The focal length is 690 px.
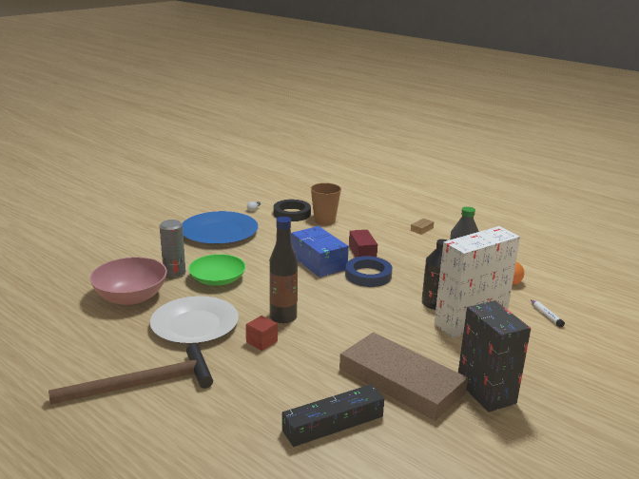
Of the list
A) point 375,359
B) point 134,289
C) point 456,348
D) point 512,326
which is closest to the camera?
point 512,326

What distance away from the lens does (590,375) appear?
1.329m

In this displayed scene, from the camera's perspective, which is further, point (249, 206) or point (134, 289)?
point (249, 206)

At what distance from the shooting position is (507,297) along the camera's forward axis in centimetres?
148.3

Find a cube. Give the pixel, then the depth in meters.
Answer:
[261, 333], 1.358 meters

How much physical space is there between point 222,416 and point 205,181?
1159mm

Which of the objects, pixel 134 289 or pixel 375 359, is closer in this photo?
pixel 375 359

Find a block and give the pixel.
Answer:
[362, 243]

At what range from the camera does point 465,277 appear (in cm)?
137.9

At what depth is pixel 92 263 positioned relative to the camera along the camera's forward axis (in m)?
1.694

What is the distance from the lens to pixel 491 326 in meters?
1.176

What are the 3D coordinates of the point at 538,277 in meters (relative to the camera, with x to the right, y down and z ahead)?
(0.540, 0.095, 1.684)

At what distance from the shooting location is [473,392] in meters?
1.259

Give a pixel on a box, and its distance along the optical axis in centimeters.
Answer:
(319, 251), 163.9 centimeters

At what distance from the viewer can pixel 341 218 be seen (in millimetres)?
1983

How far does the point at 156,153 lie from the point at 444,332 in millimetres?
1409

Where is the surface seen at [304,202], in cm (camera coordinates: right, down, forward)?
(-4.4, -10.8, 201.6)

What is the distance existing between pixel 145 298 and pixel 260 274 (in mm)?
290

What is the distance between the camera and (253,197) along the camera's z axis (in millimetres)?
2109

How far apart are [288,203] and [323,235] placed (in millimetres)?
335
